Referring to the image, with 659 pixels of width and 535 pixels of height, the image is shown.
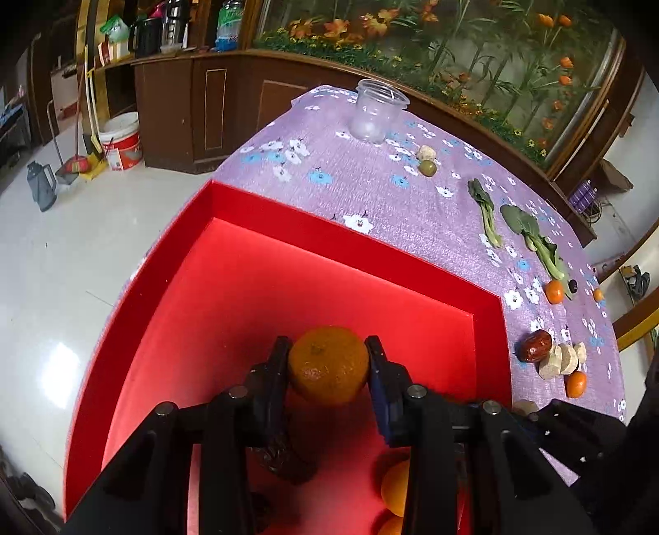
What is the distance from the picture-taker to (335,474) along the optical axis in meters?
0.10

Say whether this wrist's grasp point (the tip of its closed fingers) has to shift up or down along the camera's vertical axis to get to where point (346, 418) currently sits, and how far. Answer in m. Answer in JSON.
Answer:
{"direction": "down", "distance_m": 0.043}

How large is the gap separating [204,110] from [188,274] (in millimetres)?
1313

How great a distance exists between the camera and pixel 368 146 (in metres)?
0.32

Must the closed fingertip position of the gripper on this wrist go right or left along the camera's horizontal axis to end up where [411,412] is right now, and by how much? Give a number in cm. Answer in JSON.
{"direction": "right", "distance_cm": 2.7}

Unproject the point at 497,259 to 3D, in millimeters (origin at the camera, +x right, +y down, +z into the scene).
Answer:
(208, -23, 261)

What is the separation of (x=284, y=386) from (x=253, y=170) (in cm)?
19.8

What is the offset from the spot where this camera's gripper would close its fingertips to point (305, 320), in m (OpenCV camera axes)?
(-0.013, -0.009, 0.018)

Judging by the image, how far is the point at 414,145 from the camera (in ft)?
1.24

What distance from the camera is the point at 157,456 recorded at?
0.04 meters

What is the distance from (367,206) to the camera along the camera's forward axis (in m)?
0.24

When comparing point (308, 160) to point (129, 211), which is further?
point (129, 211)

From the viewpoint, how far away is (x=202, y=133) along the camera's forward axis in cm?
108.2

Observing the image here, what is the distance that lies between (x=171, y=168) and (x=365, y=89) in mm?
1442

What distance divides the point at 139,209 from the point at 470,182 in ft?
4.72

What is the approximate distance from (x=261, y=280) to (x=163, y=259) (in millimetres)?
62

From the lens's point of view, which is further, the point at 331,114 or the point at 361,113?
the point at 331,114

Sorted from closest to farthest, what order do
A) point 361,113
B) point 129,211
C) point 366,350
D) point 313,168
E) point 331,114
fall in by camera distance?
point 366,350 < point 313,168 < point 361,113 < point 331,114 < point 129,211

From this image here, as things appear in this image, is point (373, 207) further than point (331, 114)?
No

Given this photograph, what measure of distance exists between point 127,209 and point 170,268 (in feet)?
4.56

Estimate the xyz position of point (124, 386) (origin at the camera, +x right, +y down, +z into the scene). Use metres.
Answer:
(-0.107, 0.057, 0.091)

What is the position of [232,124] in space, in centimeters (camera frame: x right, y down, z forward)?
(-52.5, -83.9, 112.8)

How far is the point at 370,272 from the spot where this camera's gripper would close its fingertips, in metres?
0.07

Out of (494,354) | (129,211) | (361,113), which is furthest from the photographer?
(129,211)

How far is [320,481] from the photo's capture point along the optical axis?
0.10 metres

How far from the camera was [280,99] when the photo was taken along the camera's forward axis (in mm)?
1004

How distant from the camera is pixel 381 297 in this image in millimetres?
175
